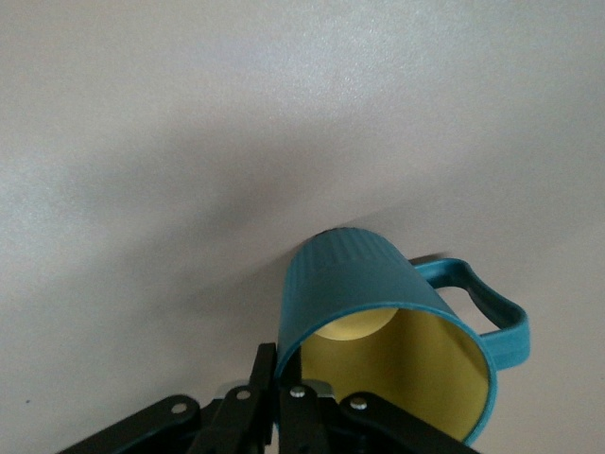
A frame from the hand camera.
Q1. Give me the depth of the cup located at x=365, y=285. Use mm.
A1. Approx. 143 mm.

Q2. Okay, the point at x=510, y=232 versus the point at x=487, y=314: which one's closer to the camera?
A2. The point at x=487, y=314.

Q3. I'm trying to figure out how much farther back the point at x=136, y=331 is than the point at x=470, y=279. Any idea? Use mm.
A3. Approx. 43 mm.

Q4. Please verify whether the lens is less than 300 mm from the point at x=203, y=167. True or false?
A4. True.

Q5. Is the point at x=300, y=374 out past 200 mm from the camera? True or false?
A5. False.

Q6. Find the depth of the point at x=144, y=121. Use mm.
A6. Approx. 198 mm.

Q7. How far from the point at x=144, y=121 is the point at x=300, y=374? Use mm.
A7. Approx. 155 mm.

